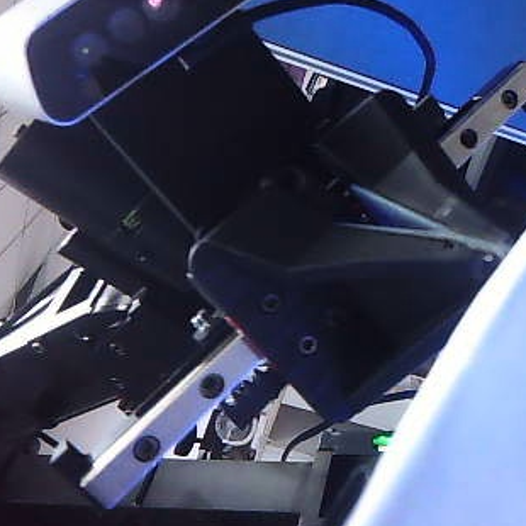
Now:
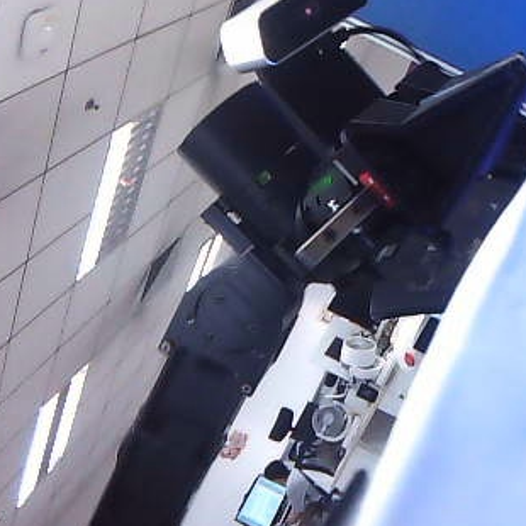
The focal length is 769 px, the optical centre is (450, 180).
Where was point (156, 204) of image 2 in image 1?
[9, 231]
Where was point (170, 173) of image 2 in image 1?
[18, 199]
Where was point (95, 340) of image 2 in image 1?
out of view
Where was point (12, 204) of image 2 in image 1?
out of view
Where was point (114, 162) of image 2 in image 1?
out of view
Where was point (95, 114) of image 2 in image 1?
out of view
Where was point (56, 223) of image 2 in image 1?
out of view
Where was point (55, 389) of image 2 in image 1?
out of view
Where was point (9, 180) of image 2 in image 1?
out of view
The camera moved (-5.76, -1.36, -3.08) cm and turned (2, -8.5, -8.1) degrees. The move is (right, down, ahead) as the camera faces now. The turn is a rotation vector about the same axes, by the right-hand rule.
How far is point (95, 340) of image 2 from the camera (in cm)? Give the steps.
Match in image 1: out of view, so can't triangulate
Depth ≈ 535.1 cm
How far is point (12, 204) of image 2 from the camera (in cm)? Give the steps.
Match in image 1: out of view, so can't triangulate
Depth ≈ 368.7 cm
